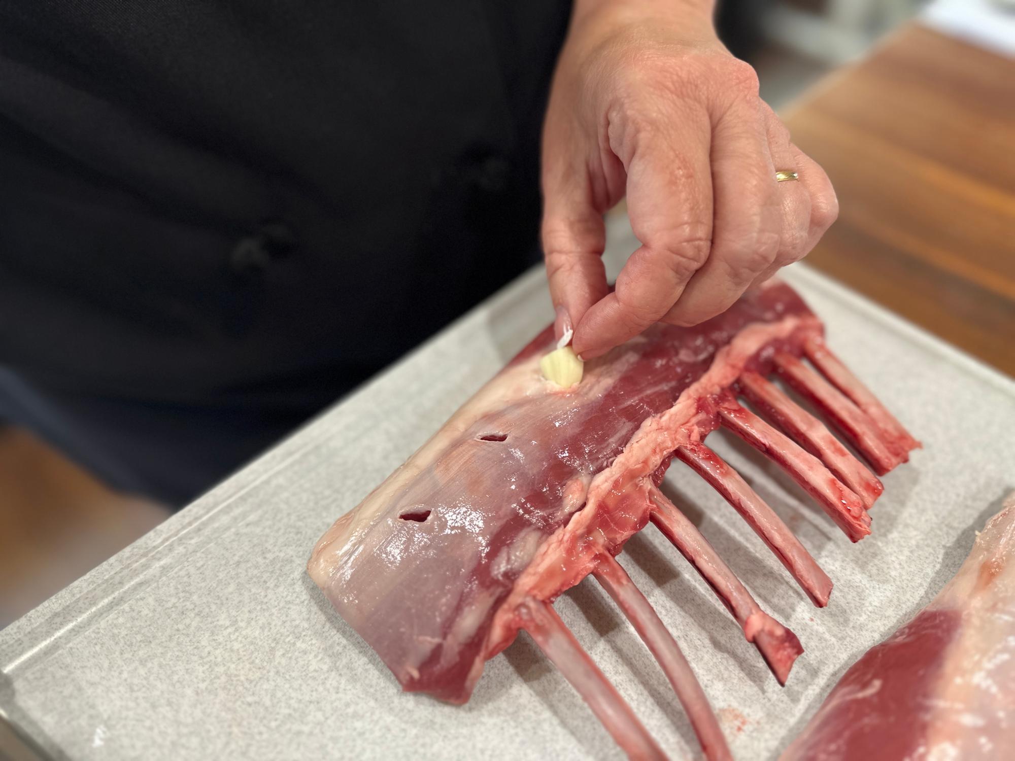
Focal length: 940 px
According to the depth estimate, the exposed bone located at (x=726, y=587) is 11 inches from the camera.
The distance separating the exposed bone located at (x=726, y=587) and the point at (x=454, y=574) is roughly 3 inches.
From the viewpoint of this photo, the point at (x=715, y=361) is 13 inches away.
